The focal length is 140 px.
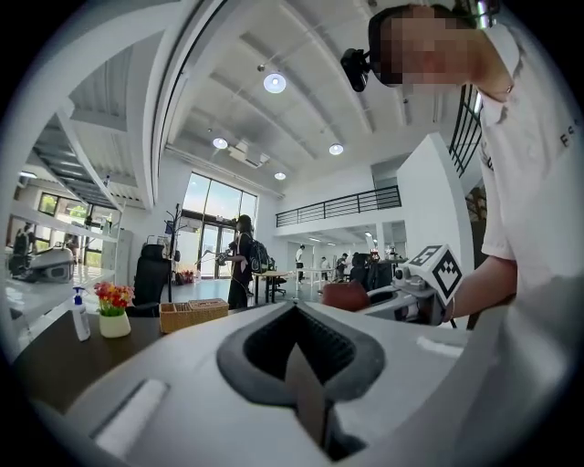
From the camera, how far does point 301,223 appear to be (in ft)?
21.76

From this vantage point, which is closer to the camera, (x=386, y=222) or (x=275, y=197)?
(x=386, y=222)

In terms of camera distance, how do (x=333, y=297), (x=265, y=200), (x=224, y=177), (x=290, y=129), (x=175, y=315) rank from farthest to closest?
1. (x=265, y=200)
2. (x=224, y=177)
3. (x=290, y=129)
4. (x=175, y=315)
5. (x=333, y=297)

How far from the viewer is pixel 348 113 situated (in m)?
4.00

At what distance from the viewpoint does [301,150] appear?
577.3cm

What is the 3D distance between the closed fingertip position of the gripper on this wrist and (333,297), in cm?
11.9

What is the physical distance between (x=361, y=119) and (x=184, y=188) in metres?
7.58

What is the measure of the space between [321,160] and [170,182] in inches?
269.59

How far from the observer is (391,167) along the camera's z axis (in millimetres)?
4321

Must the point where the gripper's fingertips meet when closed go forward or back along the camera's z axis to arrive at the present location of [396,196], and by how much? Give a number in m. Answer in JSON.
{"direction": "forward", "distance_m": 3.950}

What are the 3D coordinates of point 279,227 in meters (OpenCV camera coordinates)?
(-0.685, -0.275, 7.438)

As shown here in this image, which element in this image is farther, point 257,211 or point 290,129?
point 257,211

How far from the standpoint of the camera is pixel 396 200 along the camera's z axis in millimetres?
4091

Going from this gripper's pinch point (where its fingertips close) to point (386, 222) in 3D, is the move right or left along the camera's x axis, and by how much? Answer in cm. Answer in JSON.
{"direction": "right", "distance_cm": 327.4}

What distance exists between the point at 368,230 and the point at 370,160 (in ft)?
9.53

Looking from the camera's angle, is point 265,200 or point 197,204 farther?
point 265,200

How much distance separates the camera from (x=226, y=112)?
381.0 centimetres

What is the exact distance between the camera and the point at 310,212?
6.42m

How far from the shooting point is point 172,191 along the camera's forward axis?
4285 millimetres

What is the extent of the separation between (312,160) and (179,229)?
22.170 ft

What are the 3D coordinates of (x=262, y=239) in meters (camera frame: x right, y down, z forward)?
(-1.540, 0.352, 6.972)

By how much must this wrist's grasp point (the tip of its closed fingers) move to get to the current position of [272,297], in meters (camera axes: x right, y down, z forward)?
(-0.492, 1.540, 3.038)

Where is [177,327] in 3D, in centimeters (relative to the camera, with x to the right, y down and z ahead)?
(-47.3, 39.4, 39.9)

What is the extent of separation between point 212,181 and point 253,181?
198.7cm

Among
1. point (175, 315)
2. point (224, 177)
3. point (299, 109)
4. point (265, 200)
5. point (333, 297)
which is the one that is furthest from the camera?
point (265, 200)

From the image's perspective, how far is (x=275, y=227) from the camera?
25.036 feet

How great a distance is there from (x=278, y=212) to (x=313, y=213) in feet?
7.54
